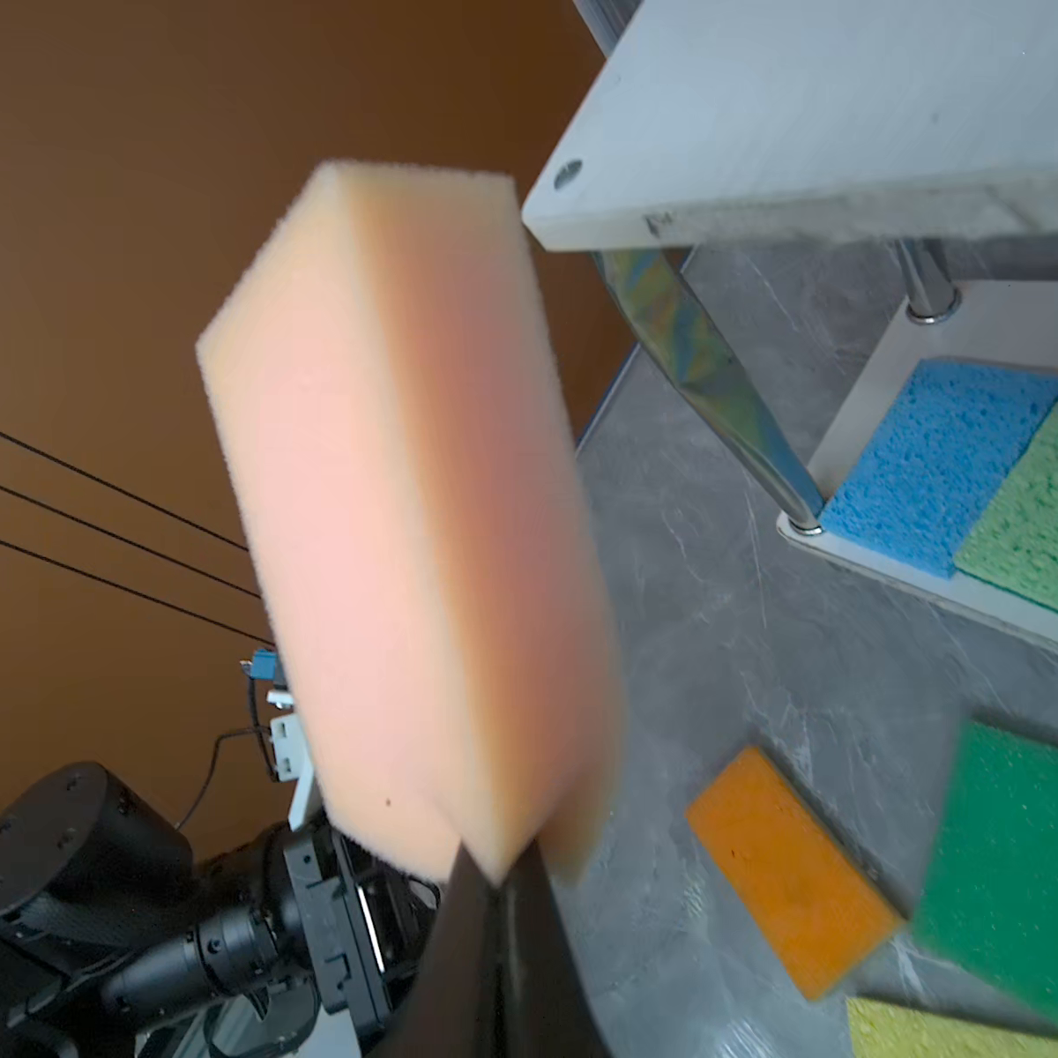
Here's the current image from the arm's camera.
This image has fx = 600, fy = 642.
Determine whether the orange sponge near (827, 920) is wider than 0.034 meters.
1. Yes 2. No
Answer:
1
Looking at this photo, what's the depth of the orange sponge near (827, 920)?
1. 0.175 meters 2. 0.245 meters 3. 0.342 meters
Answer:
3
